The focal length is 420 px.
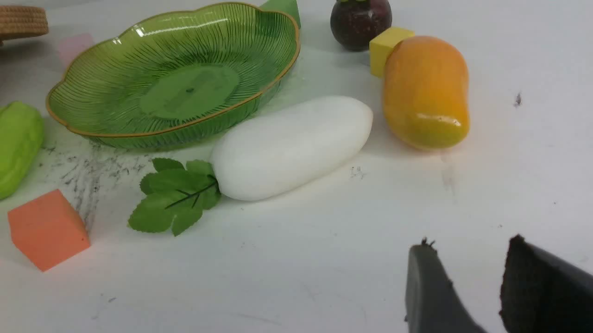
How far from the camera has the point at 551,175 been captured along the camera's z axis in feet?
0.924

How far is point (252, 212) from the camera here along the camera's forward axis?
303mm

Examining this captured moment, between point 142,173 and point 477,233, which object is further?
point 142,173

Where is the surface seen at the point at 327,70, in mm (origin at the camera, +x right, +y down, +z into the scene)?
(23, -106, 428)

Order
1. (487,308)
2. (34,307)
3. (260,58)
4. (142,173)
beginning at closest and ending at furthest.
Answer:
(487,308), (34,307), (142,173), (260,58)

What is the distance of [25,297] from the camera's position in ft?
0.920

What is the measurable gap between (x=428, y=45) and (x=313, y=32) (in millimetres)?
207

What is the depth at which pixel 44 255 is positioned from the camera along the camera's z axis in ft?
0.944

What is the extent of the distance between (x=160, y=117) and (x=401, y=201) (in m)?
0.254

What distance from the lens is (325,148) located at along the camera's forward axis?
28.8 centimetres

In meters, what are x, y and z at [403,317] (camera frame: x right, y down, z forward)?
(0.053, 0.078, 0.228)

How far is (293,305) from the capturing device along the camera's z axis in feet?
0.803

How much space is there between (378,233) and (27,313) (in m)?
0.232

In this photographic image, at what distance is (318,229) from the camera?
282 millimetres

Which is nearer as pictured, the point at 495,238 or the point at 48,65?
the point at 495,238

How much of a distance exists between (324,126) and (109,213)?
181 millimetres

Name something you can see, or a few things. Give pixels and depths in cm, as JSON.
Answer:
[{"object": "radish", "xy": [292, 145], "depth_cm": 28.1}]

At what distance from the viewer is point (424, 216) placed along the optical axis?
27.5 cm
